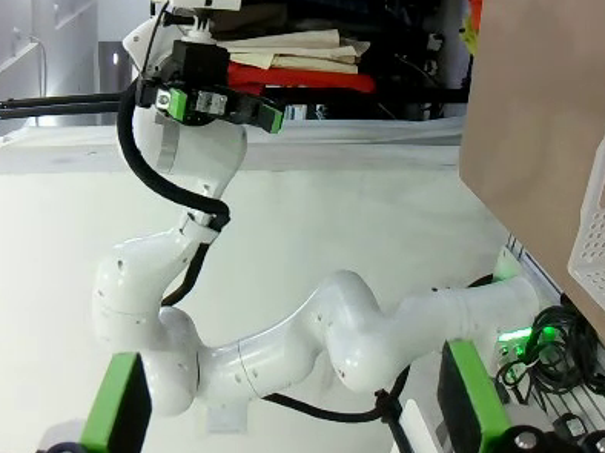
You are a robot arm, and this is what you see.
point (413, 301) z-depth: 92.9 cm.
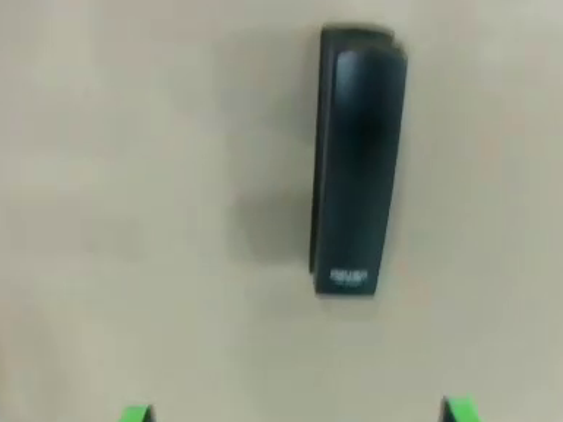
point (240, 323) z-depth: 28.0 cm.
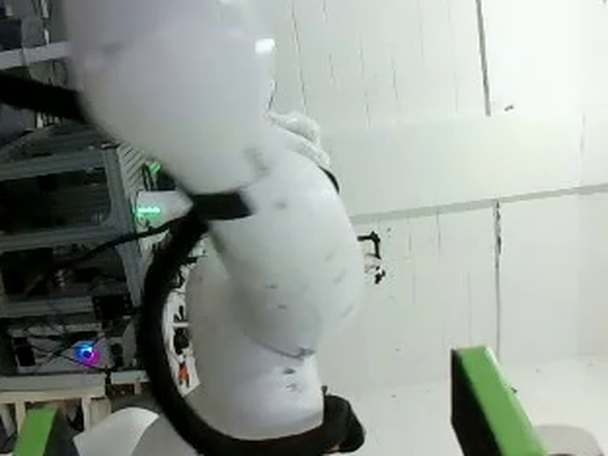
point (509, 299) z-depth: 410.1 cm.
